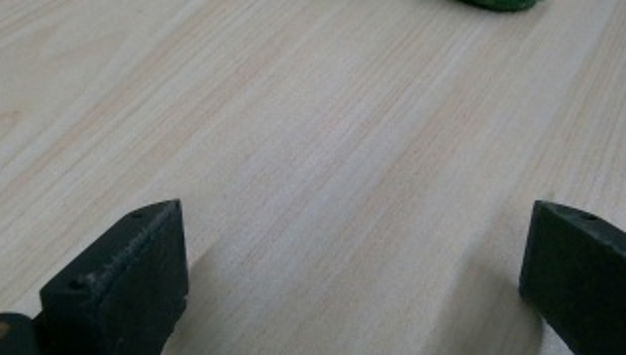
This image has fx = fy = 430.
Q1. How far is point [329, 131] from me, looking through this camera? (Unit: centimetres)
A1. 12.6

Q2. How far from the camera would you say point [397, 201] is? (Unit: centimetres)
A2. 11.5

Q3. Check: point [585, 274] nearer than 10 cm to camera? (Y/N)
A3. Y

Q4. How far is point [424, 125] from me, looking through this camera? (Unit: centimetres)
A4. 12.7

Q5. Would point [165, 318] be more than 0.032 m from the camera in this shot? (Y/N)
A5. Y

